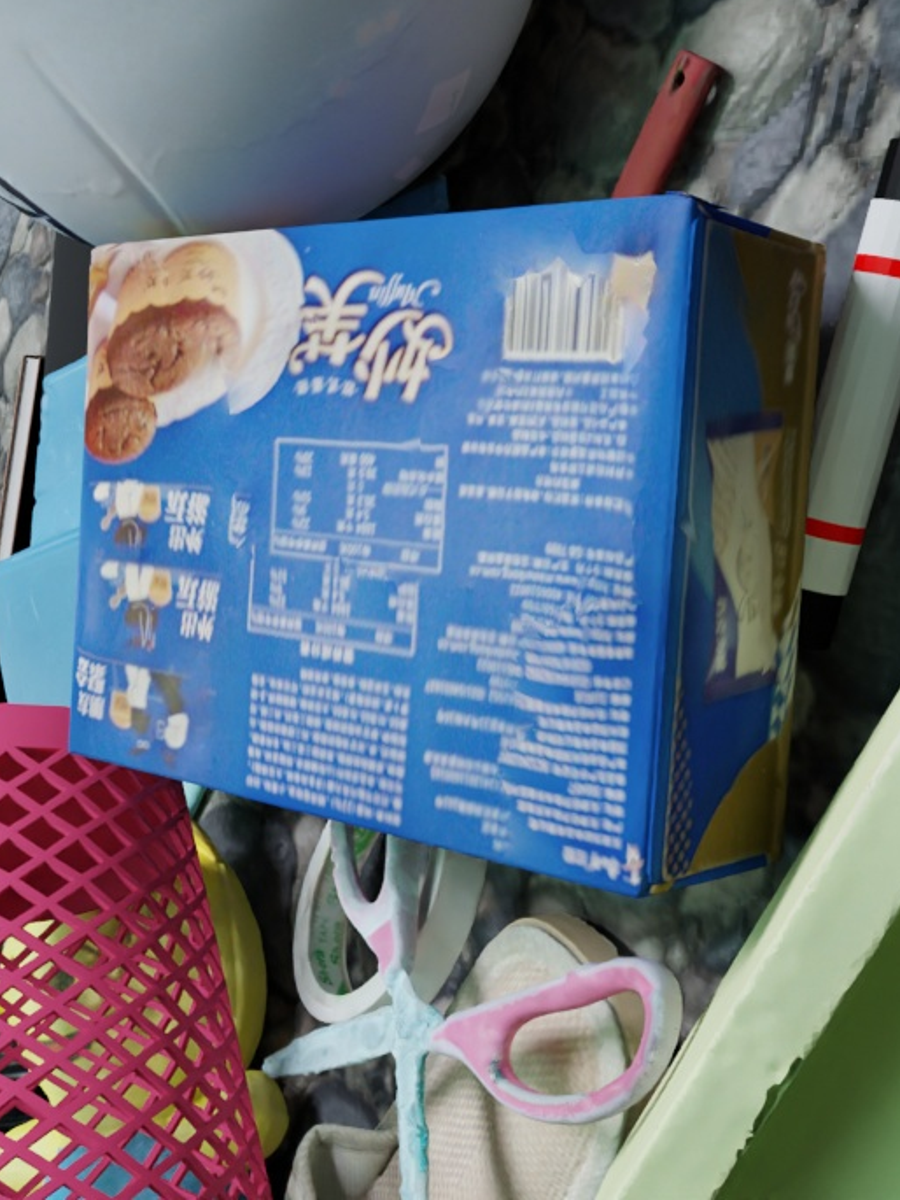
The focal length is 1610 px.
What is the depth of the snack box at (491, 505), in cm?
43.4
